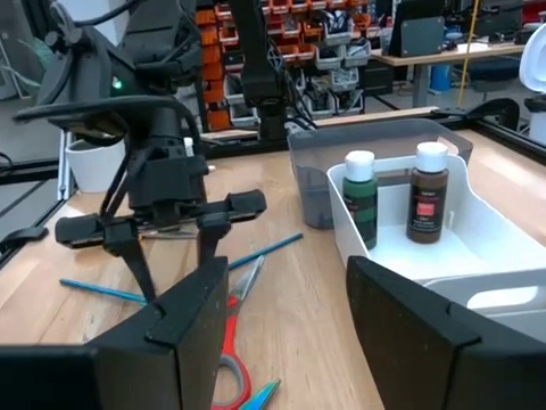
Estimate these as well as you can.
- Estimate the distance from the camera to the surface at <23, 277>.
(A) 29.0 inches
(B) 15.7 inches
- (B) 15.7 inches
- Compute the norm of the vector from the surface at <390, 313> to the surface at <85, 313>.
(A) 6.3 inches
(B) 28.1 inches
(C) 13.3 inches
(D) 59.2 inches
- (C) 13.3 inches
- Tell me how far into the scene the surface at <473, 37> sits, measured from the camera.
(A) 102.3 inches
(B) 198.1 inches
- (A) 102.3 inches
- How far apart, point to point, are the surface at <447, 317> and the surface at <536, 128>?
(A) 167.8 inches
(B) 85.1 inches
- (B) 85.1 inches
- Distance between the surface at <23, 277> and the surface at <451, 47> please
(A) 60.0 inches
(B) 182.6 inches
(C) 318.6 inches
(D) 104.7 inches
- (D) 104.7 inches
